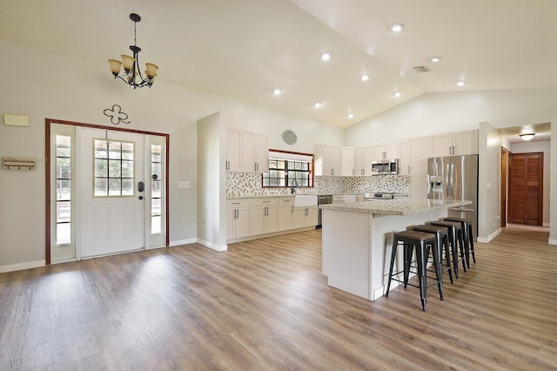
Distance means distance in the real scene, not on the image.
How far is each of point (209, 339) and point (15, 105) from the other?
400 centimetres

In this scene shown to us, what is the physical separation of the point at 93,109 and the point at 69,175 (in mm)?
1054

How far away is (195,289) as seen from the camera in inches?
118

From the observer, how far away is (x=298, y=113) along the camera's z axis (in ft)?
22.6

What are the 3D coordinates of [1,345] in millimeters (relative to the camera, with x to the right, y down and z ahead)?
(-1981, 1141, 1952)

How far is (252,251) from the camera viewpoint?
4668 millimetres

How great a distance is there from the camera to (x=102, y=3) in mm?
2992

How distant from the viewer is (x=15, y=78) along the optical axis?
359 cm

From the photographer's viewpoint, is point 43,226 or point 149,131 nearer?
point 43,226

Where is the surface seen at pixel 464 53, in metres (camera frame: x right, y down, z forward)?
(2.62, -1.86, 3.85)

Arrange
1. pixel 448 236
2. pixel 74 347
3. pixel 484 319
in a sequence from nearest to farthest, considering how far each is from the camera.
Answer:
pixel 74 347, pixel 484 319, pixel 448 236

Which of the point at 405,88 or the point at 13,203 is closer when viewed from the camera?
the point at 13,203

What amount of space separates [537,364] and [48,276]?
4.81 meters

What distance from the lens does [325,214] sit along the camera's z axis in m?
3.10

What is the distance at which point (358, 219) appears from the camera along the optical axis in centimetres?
275

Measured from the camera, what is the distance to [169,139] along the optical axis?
4.89 metres

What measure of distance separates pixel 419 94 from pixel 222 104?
467 centimetres

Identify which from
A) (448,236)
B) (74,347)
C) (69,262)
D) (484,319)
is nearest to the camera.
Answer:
(74,347)

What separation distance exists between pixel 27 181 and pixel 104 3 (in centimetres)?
253

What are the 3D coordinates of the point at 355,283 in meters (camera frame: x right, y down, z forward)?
(0.79, 1.01, 2.80)

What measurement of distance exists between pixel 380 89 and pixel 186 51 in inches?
162

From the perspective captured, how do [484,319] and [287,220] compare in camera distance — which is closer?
[484,319]

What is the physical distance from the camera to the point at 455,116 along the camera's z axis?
6082mm
